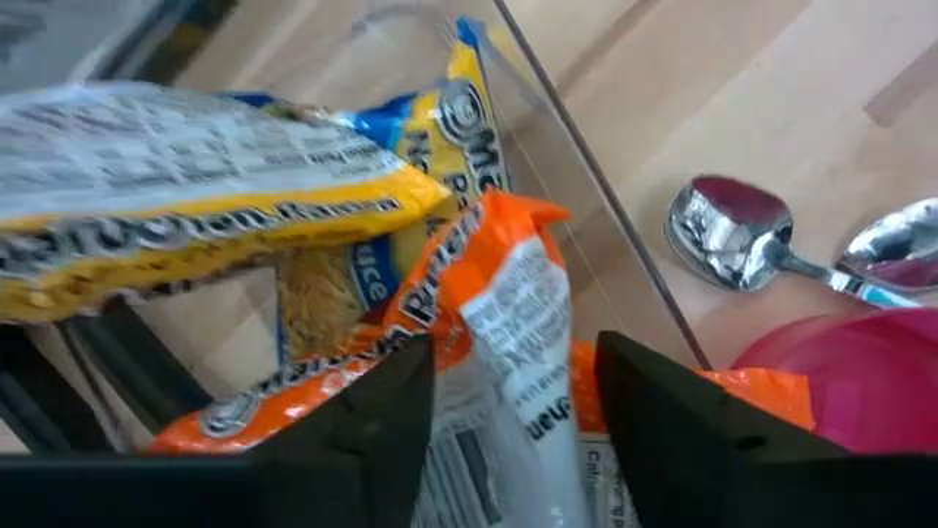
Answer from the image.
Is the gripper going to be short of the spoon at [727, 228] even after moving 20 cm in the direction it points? no
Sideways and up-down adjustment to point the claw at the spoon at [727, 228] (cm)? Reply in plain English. Slide 9 cm right and 1 cm up.
